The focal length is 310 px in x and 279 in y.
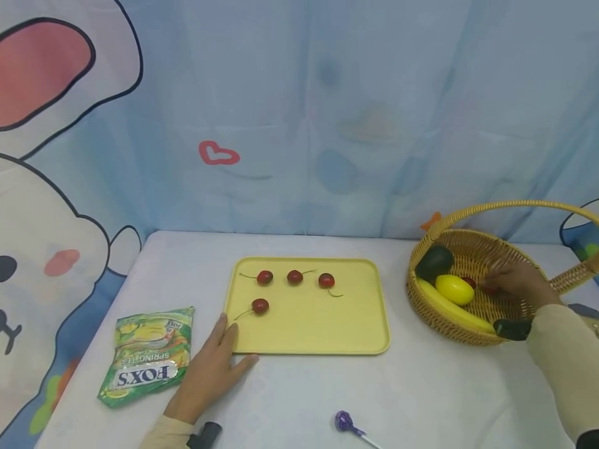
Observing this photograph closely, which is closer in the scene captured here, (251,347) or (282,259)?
(251,347)

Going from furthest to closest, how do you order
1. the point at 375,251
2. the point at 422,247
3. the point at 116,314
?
the point at 375,251
the point at 116,314
the point at 422,247

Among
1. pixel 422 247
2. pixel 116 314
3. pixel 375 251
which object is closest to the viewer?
pixel 422 247

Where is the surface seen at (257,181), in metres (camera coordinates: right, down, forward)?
(-0.084, -0.096, 0.617)

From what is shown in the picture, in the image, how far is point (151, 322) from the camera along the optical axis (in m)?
0.556

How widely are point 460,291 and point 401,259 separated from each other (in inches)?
5.77

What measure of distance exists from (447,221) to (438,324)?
22.1 cm

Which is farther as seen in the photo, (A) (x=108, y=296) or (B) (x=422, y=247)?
(A) (x=108, y=296)

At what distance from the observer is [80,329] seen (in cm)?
55.3

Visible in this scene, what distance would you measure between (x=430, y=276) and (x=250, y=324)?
1.209 ft

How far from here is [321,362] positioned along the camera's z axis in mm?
528

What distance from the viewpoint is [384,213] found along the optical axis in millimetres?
665

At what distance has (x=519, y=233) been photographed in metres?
0.698

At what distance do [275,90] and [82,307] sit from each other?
0.532 meters

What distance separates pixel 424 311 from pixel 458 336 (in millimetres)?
74

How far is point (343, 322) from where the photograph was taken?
0.574m

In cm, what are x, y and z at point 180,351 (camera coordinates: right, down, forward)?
(-20.2, 24.1, 53.2)

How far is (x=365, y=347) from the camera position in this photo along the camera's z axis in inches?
21.45

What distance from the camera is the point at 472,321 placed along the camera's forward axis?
51.3cm

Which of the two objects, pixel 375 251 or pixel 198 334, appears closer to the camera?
pixel 198 334

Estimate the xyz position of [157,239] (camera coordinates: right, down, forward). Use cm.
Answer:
(-32.7, 3.7, 72.7)

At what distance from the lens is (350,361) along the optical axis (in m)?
0.530

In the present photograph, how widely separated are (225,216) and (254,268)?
0.496ft
